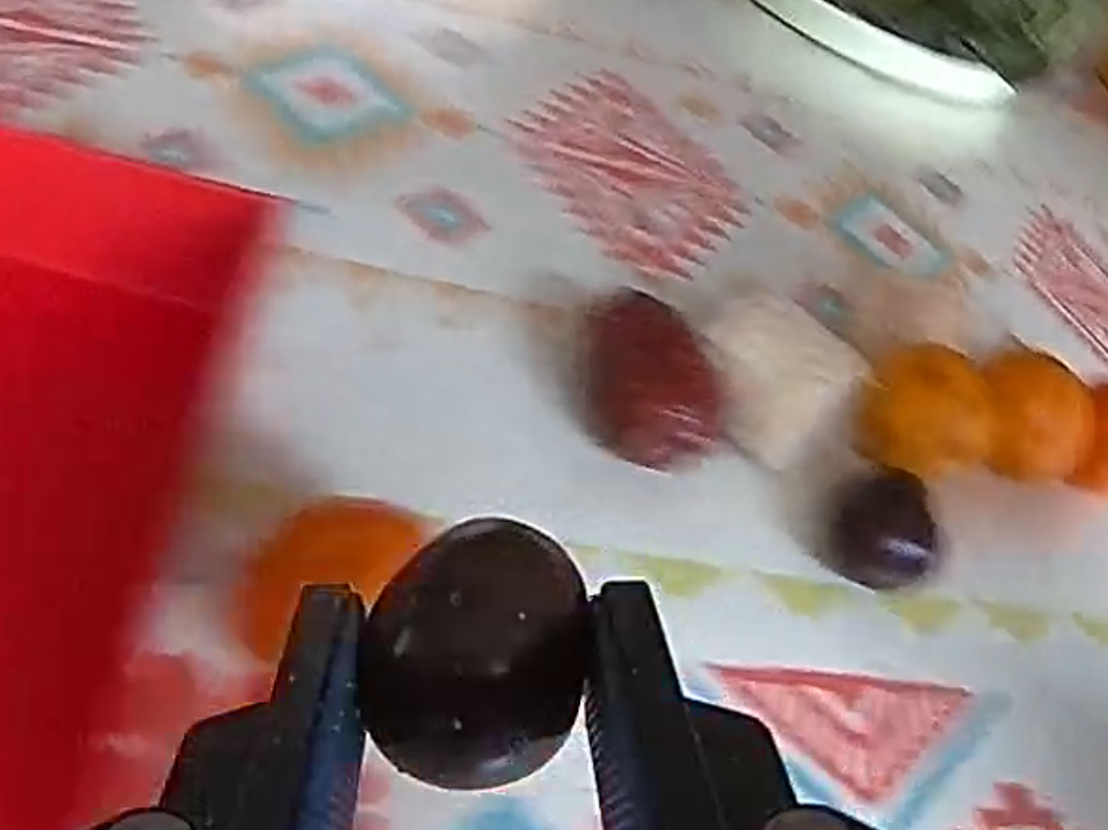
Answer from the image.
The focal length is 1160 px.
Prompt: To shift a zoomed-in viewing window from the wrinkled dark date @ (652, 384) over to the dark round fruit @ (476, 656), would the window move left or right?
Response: left

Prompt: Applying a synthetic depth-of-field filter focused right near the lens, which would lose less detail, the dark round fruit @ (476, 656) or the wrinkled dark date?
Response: the dark round fruit

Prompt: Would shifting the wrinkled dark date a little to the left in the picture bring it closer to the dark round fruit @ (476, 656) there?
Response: yes

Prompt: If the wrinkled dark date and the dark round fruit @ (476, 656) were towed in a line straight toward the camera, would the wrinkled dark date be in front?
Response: no

